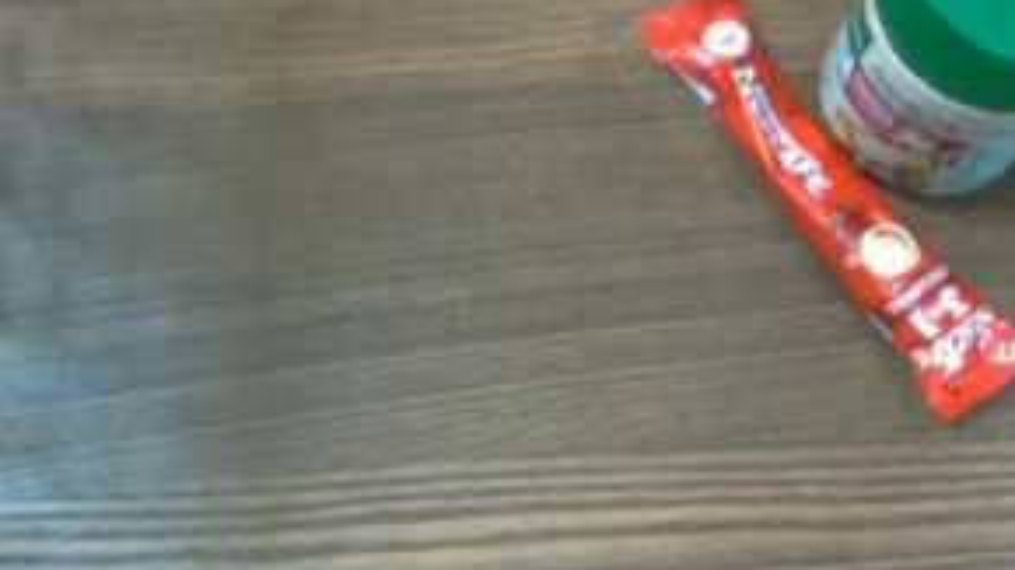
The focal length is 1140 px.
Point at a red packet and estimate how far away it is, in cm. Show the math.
Location: (964, 344)
Endpoints: (672, 4), (997, 394)
Apparent size = sqrt((997 - 672)**2 + (394 - 4)**2) = 508 px
True size ~ 15.5 cm
Distance from the camera = focal length * true size / apparent size = 1140 * 15.5 / 508 = 34.8 cm
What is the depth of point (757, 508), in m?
0.321
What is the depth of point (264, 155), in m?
0.350
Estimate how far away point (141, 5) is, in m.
0.366
